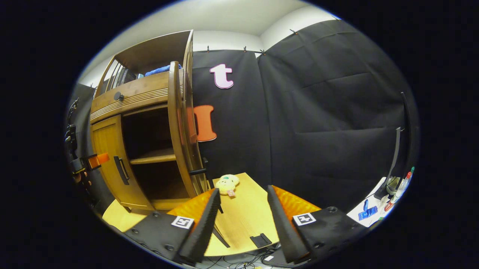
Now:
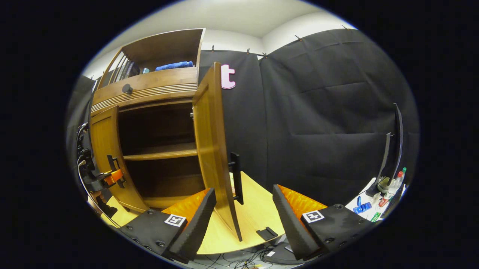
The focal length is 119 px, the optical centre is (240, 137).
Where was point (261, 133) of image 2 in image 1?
[264, 132]
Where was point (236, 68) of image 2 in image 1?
[233, 67]
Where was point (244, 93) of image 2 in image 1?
[244, 92]
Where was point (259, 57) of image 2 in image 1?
[257, 54]
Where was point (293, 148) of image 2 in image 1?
[297, 147]
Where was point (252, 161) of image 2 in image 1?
[256, 162]
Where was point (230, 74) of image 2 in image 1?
[227, 74]
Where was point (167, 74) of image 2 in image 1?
[155, 79]
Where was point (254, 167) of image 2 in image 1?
[257, 168]
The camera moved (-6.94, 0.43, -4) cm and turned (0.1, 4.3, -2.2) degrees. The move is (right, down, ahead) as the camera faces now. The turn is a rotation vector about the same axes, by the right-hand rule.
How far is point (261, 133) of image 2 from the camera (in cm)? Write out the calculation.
Same point in image 1: (264, 132)
Lens distortion: small
With the camera's turn undone = (264, 132) rotated by (-0.1, -4.3, 2.2) degrees = (255, 133)
Parallax in x = 255 - 261 = -6 px, too small to triangulate
Estimated depth ~ 124.2 cm
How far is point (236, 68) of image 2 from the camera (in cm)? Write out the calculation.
Same point in image 1: (233, 67)
Lens distortion: too large to triangulate
Estimated depth ~ 109.2 cm
